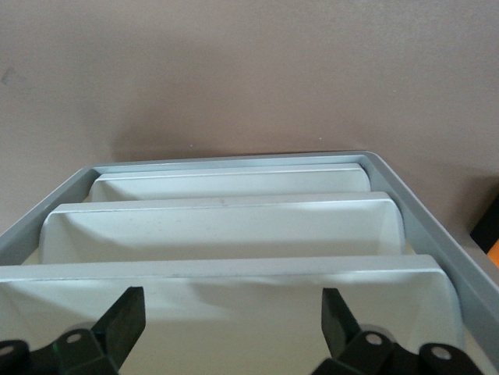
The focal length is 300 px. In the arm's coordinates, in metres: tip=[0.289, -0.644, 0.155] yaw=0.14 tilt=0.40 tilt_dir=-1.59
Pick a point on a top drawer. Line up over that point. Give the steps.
Top drawer: pixel (227, 285)
Going straight down, the gripper lands at: (233, 302)
Error right in the picture: about -0.002 m
Error up in the picture: about 0.012 m
Picture right, in the arm's axes = (cos(yaw), sin(yaw)) = (cos(0.14), sin(0.14)) = (0.990, 0.140)
Picture up, in the arm's axes = (-sin(yaw), cos(yaw)) = (-0.140, 0.990)
Move = error right * picture right + error up * picture up = -0.002 * (0.990, 0.140) + 0.012 * (-0.140, 0.990) = (-0.004, 0.012) m
Goal = tip + move = (0.289, -0.644) + (-0.004, 0.012) = (0.285, -0.632) m
Distance to move = sqrt((-0.004)^2 + 0.012^2) = 0.013 m
Lined up before the move (within 0.02 m)? 0.013 < 0.02, so yes
